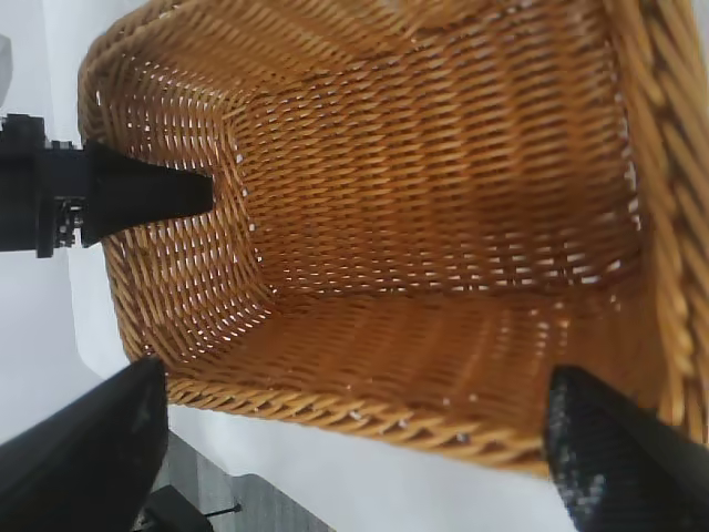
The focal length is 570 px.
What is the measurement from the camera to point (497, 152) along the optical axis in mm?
275

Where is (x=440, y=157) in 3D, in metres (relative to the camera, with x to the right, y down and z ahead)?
(0.043, -0.050, 0.297)

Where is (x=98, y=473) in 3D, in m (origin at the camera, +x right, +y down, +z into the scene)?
(-0.041, 0.035, 0.091)

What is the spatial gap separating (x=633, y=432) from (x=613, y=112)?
7.30 inches

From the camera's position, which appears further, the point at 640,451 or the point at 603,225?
the point at 603,225

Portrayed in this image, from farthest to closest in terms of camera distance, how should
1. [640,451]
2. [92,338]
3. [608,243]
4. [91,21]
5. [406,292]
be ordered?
[92,338] → [91,21] → [406,292] → [608,243] → [640,451]

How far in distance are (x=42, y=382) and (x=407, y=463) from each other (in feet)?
2.245

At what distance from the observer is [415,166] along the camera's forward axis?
0.307 metres

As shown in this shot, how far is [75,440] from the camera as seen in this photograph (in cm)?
8.5

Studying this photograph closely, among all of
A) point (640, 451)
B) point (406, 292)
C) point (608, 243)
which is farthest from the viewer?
point (406, 292)

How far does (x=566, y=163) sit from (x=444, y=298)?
93 millimetres

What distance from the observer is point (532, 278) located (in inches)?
10.76

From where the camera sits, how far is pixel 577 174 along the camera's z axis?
9.98 inches

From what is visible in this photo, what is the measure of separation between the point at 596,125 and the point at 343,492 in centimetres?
30.4

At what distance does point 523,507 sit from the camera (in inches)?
12.21

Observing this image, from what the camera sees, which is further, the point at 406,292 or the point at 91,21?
the point at 91,21

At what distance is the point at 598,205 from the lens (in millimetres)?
250

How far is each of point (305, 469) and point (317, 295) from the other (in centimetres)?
16.0

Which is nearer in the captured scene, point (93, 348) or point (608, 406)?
point (608, 406)

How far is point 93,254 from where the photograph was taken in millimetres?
719

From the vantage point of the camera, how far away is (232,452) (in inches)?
20.43

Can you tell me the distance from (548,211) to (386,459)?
0.204 m

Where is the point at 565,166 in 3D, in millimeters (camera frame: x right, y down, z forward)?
(93, -39, 256)
